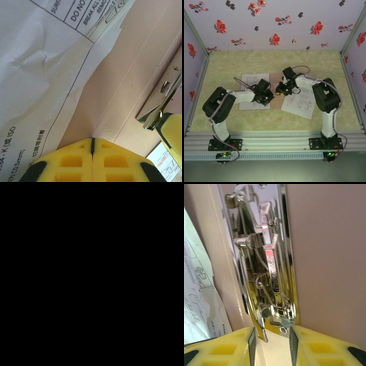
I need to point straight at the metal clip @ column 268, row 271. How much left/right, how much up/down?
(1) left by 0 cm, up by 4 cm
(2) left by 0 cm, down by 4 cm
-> 1
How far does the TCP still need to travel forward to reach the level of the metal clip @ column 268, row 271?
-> 1 cm
